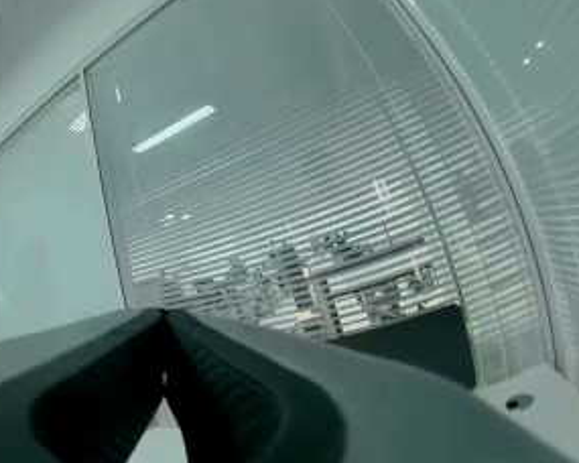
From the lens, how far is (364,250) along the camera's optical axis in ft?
2.894

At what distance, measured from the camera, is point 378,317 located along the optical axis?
2.879 feet

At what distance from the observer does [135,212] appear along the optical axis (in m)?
1.023

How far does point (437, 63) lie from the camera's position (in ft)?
2.606

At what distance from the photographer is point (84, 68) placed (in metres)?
1.049

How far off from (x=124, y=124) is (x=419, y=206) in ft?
3.436

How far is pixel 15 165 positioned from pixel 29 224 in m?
0.392

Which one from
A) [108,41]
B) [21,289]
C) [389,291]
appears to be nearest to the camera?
[389,291]

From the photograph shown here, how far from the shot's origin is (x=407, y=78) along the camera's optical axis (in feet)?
2.709

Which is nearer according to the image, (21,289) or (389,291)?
(389,291)

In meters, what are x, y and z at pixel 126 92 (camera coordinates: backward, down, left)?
(-1.018, -0.553, 0.629)

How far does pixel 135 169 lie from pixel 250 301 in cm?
62.7

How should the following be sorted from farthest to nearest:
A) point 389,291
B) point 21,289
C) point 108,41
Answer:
point 21,289 > point 108,41 > point 389,291

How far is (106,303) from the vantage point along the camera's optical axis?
105.2 centimetres

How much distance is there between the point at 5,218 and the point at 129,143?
3.248 ft

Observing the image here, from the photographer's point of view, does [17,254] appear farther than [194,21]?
Yes

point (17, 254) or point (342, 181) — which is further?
point (17, 254)

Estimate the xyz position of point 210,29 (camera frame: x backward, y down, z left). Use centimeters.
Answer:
(-93.6, -73.0, 24.4)

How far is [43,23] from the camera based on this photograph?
1113mm

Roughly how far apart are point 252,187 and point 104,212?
61.4 centimetres

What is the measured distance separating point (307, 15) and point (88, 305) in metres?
1.362

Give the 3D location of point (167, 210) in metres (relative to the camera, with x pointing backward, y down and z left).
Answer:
(-0.997, -0.063, 0.408)

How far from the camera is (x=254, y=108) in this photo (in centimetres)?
92.2
